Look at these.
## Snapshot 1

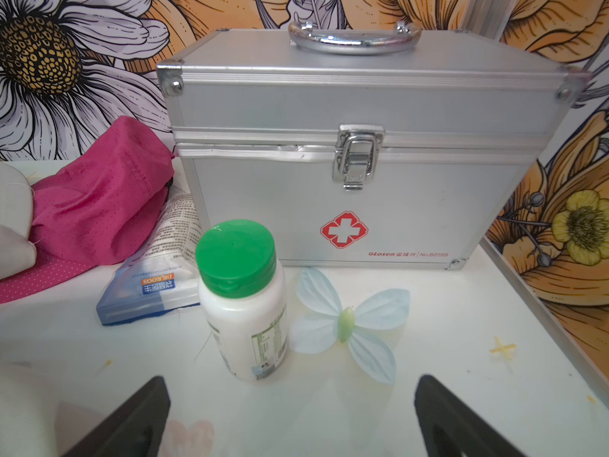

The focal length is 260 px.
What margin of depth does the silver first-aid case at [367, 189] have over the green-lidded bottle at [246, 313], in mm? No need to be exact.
Around 81 mm.
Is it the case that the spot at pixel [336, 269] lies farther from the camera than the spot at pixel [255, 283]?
Yes.
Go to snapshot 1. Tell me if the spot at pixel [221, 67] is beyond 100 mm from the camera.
Yes.
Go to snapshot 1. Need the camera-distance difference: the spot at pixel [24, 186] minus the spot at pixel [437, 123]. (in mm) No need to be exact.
Around 76 mm.
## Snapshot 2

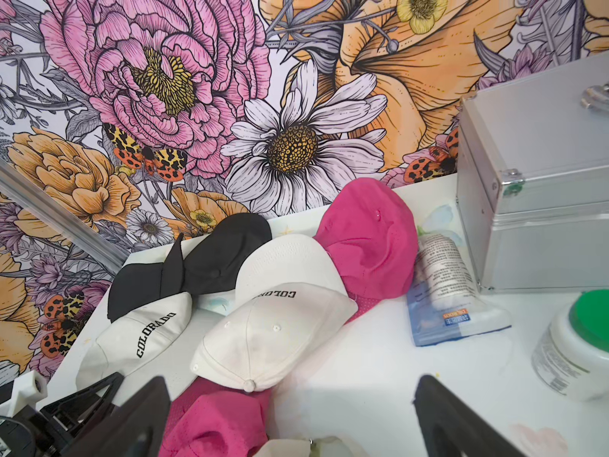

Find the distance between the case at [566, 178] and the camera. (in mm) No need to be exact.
Around 207 mm.
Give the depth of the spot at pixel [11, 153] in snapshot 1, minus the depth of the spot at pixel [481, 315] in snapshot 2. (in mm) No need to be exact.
91 mm.
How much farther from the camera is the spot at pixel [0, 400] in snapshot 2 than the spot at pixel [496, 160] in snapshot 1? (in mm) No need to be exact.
83 mm.
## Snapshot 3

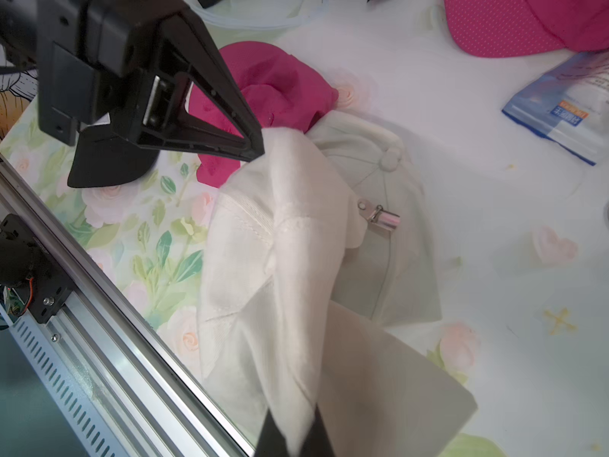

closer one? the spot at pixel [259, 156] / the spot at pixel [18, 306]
The spot at pixel [259, 156].
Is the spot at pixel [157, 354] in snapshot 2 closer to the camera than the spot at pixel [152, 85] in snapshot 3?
No.
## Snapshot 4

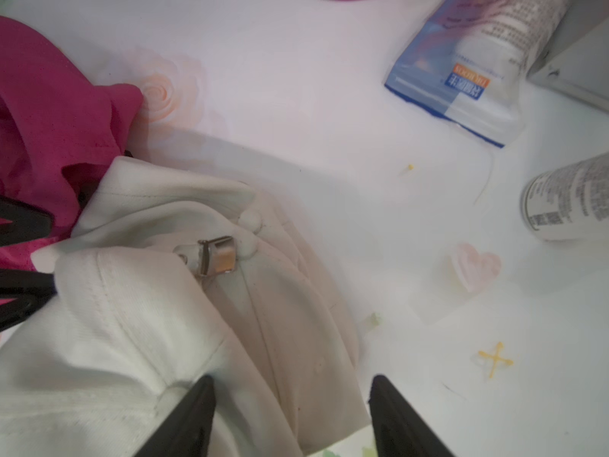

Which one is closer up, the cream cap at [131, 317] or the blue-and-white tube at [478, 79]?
The cream cap.
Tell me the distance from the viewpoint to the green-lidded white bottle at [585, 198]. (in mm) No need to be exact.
Around 156 mm.
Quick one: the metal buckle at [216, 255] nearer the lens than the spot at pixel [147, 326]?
No.
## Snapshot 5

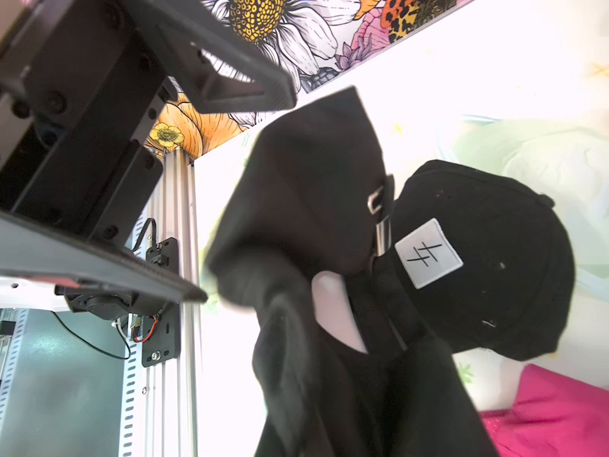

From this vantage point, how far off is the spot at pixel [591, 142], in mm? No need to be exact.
Around 292 mm.
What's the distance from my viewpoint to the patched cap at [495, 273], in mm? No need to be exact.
Around 259 mm.
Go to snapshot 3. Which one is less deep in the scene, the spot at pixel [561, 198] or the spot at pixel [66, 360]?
The spot at pixel [561, 198].
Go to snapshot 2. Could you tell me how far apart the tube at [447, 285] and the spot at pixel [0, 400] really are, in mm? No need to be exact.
Around 547 mm.
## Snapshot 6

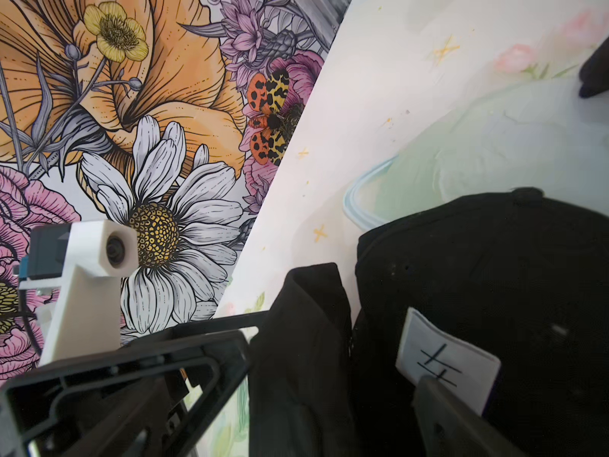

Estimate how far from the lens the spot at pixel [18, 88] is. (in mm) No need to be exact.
Around 266 mm.
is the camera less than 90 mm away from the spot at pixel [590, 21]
No.
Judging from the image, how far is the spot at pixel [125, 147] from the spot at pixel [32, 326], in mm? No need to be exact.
Around 269 mm.
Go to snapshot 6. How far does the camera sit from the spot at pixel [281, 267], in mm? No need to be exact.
Around 352 mm.
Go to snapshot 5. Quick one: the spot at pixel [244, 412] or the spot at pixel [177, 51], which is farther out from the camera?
The spot at pixel [244, 412].
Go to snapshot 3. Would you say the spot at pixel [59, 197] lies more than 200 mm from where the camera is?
Yes.
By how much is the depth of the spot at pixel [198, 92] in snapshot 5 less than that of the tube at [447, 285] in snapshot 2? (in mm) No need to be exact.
170 mm.
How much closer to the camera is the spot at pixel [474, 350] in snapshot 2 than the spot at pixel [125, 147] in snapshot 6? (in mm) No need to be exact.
54 mm.
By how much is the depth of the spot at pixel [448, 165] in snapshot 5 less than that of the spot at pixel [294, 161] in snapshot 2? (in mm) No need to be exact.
166 mm.
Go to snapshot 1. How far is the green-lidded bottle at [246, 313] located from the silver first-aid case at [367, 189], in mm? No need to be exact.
Around 132 mm.
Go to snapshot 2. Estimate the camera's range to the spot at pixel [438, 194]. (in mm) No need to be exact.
Around 440 mm.
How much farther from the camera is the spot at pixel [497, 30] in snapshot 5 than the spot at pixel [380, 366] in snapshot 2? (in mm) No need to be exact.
76 mm.
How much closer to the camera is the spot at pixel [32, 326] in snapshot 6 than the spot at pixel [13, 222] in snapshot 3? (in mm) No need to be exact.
56 mm.
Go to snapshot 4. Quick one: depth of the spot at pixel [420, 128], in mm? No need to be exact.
Around 203 mm.
